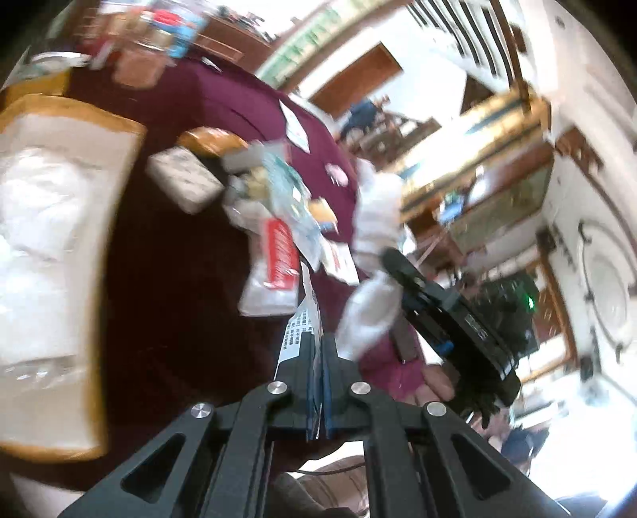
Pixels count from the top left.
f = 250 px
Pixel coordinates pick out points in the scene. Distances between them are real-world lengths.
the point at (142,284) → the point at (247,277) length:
11.1 cm.
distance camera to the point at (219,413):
6.9 cm.
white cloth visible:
Yes.
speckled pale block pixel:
(185,181)
